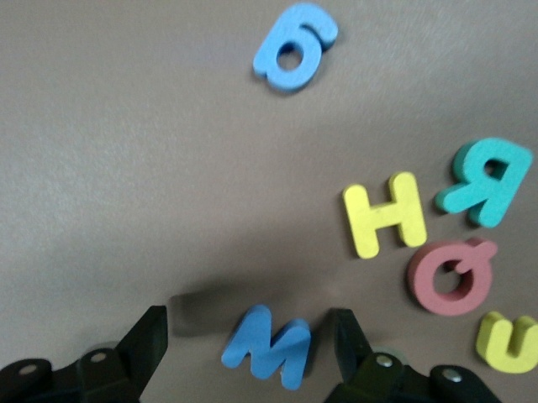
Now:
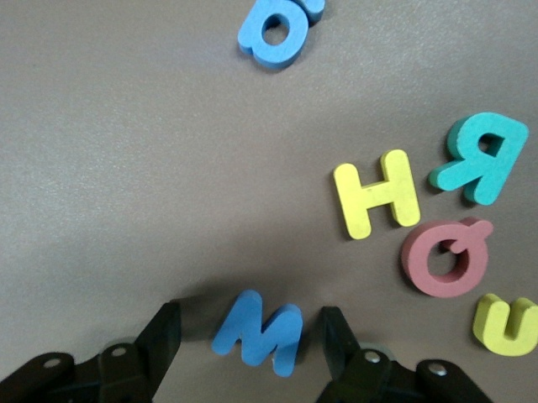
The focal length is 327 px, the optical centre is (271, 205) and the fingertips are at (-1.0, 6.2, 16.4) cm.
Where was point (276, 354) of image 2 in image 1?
[284, 368]
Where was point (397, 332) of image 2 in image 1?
[402, 346]
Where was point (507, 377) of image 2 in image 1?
[509, 393]
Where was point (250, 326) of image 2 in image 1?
[259, 341]
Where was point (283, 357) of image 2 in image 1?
[292, 370]
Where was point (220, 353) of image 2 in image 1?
[230, 366]
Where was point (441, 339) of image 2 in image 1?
[445, 355]
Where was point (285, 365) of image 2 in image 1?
[293, 379]
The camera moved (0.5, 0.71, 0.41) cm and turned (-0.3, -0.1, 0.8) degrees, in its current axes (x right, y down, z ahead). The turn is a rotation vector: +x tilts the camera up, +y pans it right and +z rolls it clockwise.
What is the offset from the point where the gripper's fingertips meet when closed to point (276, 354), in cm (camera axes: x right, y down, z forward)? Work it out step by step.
Match in image 1: (284, 368)
Lens distortion: small
Corrected for the turn = (284, 368) rotated by (0.3, 0.1, -0.8) degrees = (287, 366)
Disparity in y = 366 − 354 = 12 px
Pixels from centre = 366 − 205 = 161 px
Depth = (focal length × move down − pixels from centre × move ahead) ÷ disparity = (327 × 0.71 − 161 × 0.41) ÷ 12 = (232.17 − 66.01) ÷ 12 = 166.16 ÷ 12 = 13.8 cm
Right of the camera = (x − centre x) × depth ÷ focal length = (276 − 271) × 13.8 ÷ 327 = 0.2 cm
Down from the camera = (y − centre y) × depth ÷ focal length = (354 − 205) × 13.8 ÷ 327 = 6.3 cm
From the fingertips = (right, down, depth) − fingertips = (0.2, 6.3, 13.8) − (-1.0, 6.2, 16.4) = (1.2, 0.1, -2.6) cm
If I closed now, would that point be between the fingertips? maybe
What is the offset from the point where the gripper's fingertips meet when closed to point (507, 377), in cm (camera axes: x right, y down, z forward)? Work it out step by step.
Match in image 1: (509, 393)
Lens distortion: small
Corrected for the turn = (509, 393) rotated by (0.3, 0.1, -0.8) degrees = (512, 388)
Disparity in y = 388 − 377 = 11 px
Pixels from centre = 388 − 205 = 183 px
Depth = (focal length × move down − pixels from centre × move ahead) ÷ disparity = (327 × 0.71 − 183 × 0.41) ÷ 11 = (232.17 − 75.03) ÷ 11 = 157.14 ÷ 11 = 14.3 cm
Right of the camera = (x − centre x) × depth ÷ focal length = (507 − 271) × 14.3 ÷ 327 = 10.3 cm
Down from the camera = (y − centre y) × depth ÷ focal length = (377 − 205) × 14.3 ÷ 327 = 7.5 cm
From the fingertips = (right, down, depth) − fingertips = (10.3, 7.5, 14.3) − (-1.0, 6.2, 16.4) = (11.3, 1.3, -2.1) cm
If I closed now, would that point be between the fingertips? no
